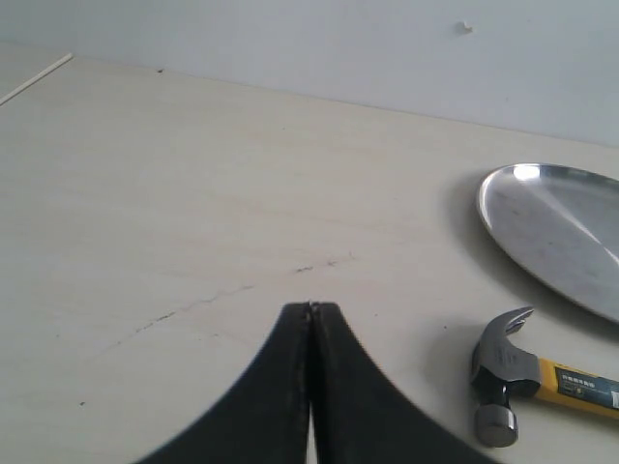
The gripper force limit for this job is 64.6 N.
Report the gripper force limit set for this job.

The gripper force limit is 64.6 N.

does the tabletop at [214, 301] sit closer to the lens than the point at [529, 121] does

yes

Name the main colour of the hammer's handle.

The hammer's handle is mainly yellow-orange.

The point at [373, 442] from the tabletop at [214, 301], distance?

11.6 in

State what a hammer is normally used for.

A hammer is normally used for driving in nails.

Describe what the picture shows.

A claw hammer and a shiny silver metal plate or tray lie at the right side of a pale wooden surface, with a dark pointed gripper at the bottom edge.

